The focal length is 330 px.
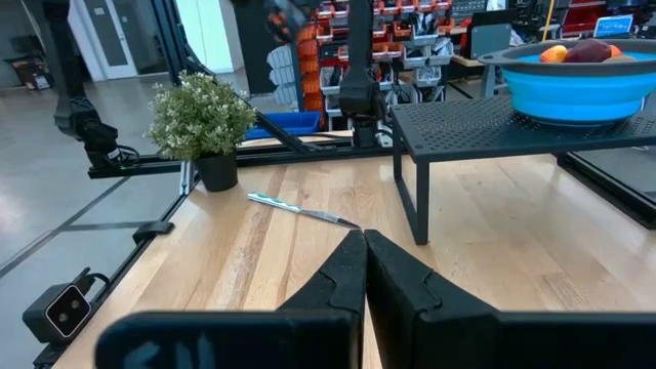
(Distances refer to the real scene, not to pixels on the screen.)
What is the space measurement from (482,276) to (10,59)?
679.1 centimetres

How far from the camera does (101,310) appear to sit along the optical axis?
397mm

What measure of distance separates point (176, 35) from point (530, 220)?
26.66 inches

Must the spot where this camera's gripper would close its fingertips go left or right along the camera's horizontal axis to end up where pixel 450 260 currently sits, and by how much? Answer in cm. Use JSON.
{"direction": "right", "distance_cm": 14.4}

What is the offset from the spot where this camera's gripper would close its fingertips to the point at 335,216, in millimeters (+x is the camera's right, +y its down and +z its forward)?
(0, 30, 415)

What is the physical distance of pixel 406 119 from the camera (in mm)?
499

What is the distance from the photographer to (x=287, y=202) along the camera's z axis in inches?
23.05

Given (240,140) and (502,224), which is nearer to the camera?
(502,224)

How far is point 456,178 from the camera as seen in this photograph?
0.602 meters

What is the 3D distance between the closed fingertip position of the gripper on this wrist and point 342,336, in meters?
0.075

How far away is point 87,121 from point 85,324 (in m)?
0.494

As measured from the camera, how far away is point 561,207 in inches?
19.45

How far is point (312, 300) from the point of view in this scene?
6.1cm

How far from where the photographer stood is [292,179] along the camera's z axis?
0.662 metres

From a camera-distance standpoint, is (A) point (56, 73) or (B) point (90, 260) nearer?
(A) point (56, 73)

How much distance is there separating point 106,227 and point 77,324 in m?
2.123

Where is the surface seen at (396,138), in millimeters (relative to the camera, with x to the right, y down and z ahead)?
(120, -85, 593)

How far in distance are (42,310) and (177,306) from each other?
128mm

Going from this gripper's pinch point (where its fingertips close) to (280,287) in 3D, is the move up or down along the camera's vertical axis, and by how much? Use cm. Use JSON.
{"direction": "down", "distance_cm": 10.6}

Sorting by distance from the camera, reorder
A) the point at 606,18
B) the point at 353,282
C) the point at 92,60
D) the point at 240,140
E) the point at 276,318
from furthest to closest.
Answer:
the point at 92,60
the point at 606,18
the point at 240,140
the point at 353,282
the point at 276,318

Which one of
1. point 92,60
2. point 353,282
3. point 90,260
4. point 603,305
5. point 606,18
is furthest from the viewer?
point 92,60

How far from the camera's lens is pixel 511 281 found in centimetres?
37.9

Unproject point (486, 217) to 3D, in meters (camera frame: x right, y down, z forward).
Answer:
(0.234, 0.047, 0.491)

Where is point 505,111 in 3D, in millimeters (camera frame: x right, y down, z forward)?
(263, -112, 490)

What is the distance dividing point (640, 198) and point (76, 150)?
14.743 ft

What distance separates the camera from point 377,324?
3.35 inches

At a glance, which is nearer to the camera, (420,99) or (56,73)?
(56,73)
